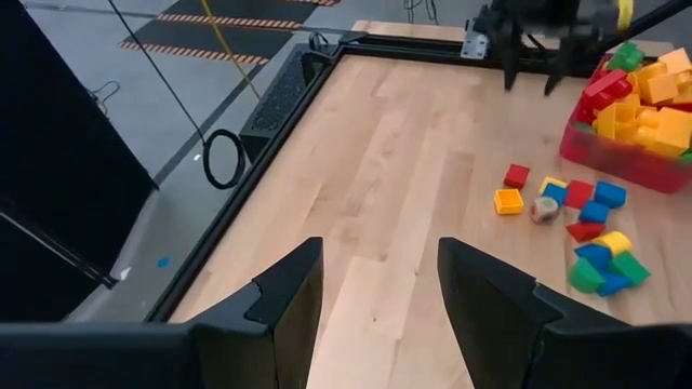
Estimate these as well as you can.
hey which is further back, point (x=16, y=209) or point (x=75, y=244)
[A] point (x=75, y=244) [B] point (x=16, y=209)
A
hey which is further back, point (x=80, y=39) or point (x=164, y=297)
[A] point (x=80, y=39) [B] point (x=164, y=297)
A
hey which is further back, point (x=94, y=205) or point (x=657, y=317)
[A] point (x=94, y=205) [B] point (x=657, y=317)
A
what depth is point (x=193, y=16) at
[A] 10.2ft [B] 21.7ft [C] 4.8ft
A
what is distance between point (x=657, y=317) and point (x=164, y=297)
[A] 3.8ft [B] 2.0ft
B
